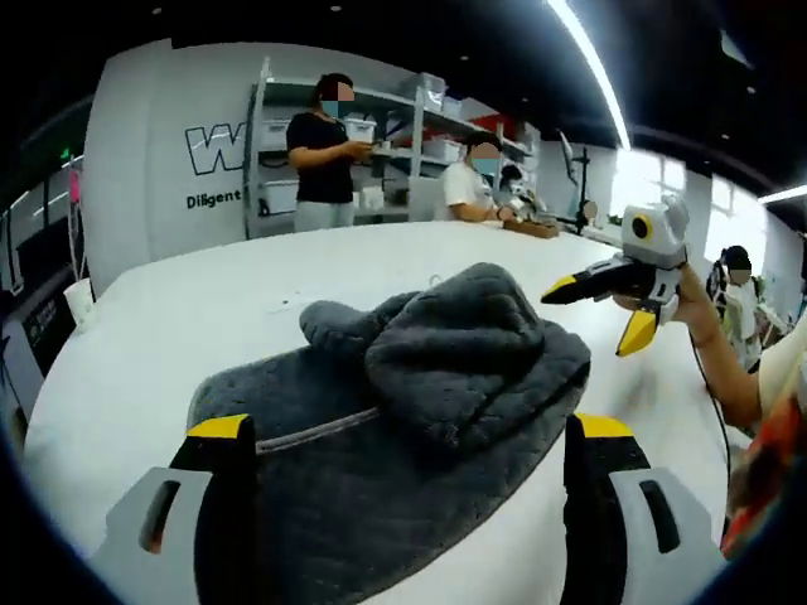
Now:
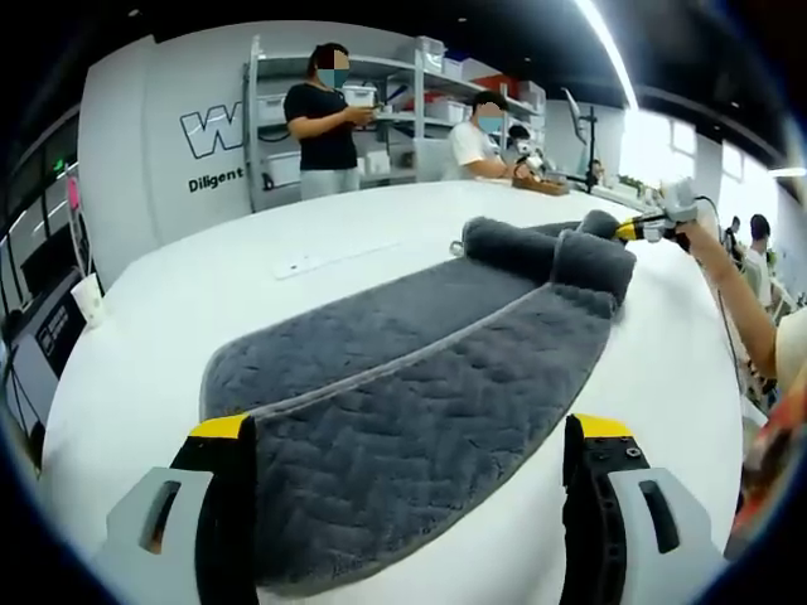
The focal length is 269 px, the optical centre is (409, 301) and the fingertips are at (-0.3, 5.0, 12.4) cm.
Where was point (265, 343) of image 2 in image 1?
[252, 378]
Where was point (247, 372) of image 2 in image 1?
[235, 406]
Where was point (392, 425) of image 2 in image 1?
[376, 468]
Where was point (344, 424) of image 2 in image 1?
[329, 464]
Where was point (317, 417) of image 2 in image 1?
[302, 457]
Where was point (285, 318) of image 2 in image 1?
[274, 354]
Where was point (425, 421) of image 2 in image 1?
[407, 465]
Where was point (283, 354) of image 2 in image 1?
[270, 391]
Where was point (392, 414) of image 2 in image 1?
[376, 457]
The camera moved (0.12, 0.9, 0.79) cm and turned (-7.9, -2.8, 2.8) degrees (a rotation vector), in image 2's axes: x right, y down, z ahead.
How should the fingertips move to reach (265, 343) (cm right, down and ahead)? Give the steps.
Match in image 1: (252, 378)
Lens distortion: too large to triangulate
Depth by eye: about 21.4 cm
Right of the camera: about -12.9 cm
Down from the camera: about 3.7 cm
From the fingertips = (right, down, depth) - fingertips = (-12.9, 3.7, 21.4) - (-0.3, 5.0, 12.4) = (-12.6, -1.3, 9.0) cm
Between the fingers? no
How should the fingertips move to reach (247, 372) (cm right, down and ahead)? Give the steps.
Match in image 1: (235, 406)
Lens distortion: too large to triangulate
Depth by eye: about 18.1 cm
Right of the camera: about -12.9 cm
Down from the camera: about 5.6 cm
From the fingertips = (right, down, depth) - fingertips = (-12.9, 5.6, 18.1) - (-0.3, 5.0, 12.4) = (-12.6, 0.6, 5.7) cm
Between the fingers? no
